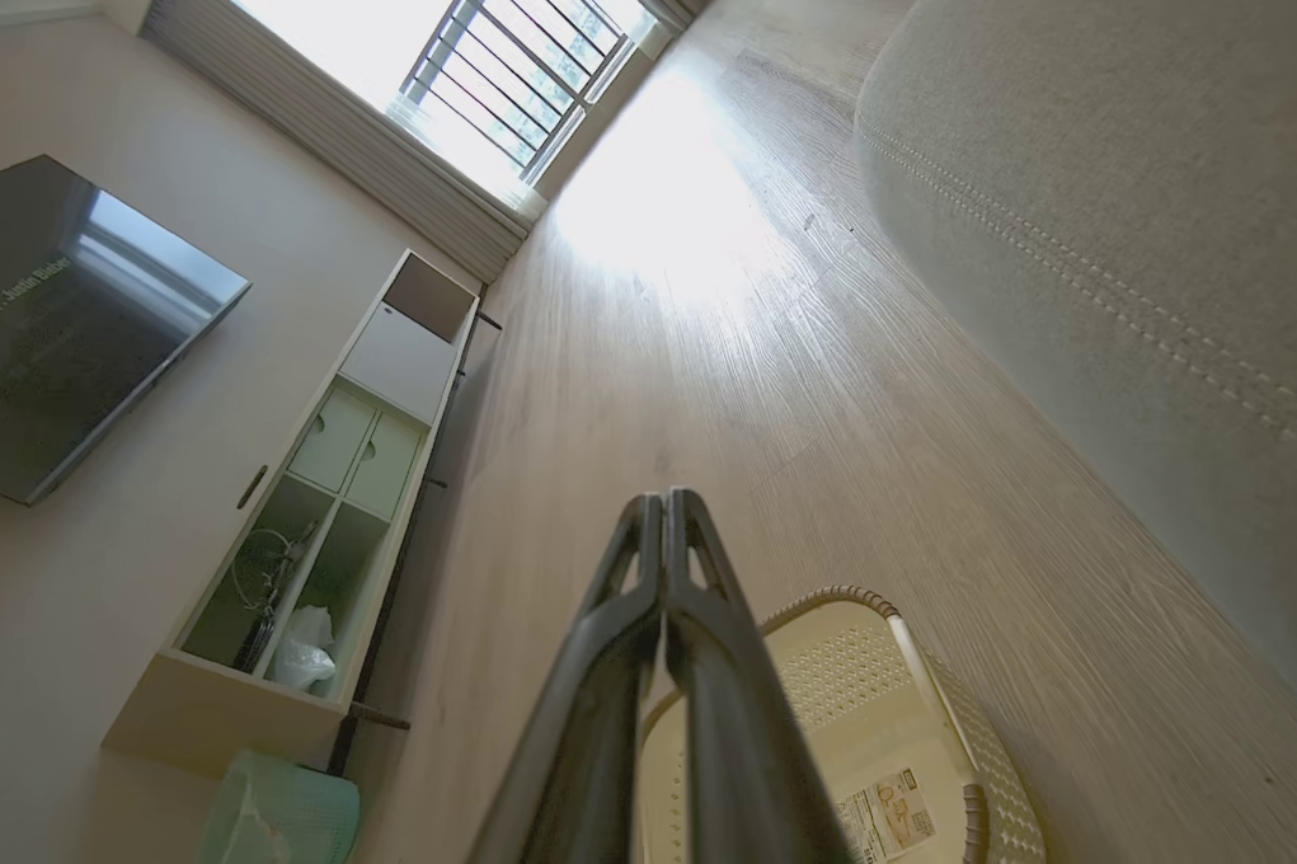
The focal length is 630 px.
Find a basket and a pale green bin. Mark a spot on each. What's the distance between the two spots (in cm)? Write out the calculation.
Basket: at (966, 764), depth ~ 33.4 cm
Pale green bin: at (273, 821), depth ~ 115.0 cm
Offset across the image ~ 106.1 cm
Depth offset = 115.0 - 33.4 = 81.6 cm
Distance = sqrt(offset across the image**2 + depth offset**2) = sqrt(106.1**2 + 81.6**2) = 133.8 cm
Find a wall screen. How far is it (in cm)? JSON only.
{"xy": [12, 320], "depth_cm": 155.2}
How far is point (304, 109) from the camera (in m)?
3.045
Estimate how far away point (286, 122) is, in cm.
307.4
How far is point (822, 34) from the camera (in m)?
1.531
